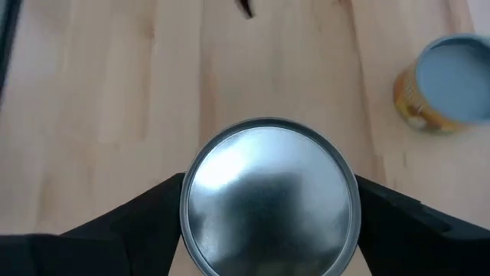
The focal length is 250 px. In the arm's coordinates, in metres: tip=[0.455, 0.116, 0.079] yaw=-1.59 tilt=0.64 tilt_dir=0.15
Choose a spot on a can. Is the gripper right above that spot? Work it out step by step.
Can: pixel (268, 207)
Spot straight below the gripper: (268, 182)
Offset right in the image: about -0.001 m
Offset up in the image: about -0.010 m
Image right, in the arm's axes = (cos(yaw), sin(yaw)) = (cos(-1.59), sin(-1.59)) = (-0.019, -1.000)
Image up, in the arm's axes = (-sin(yaw), cos(yaw)) = (1.000, -0.019)
Move = offset right * image right + offset up * image up = -0.001 * (-0.019, -1.000) + (-0.010) * (1.000, -0.019) = (-0.010, 0.001) m
Goal = tip + move = (0.455, 0.116) + (-0.010, 0.001) = (0.445, 0.117) m
Length of the move = sqrt((-0.010)^2 + 0.001^2) = 0.010 m
Lined up (within 0.02 m)? 0.010 < 0.02, so yes
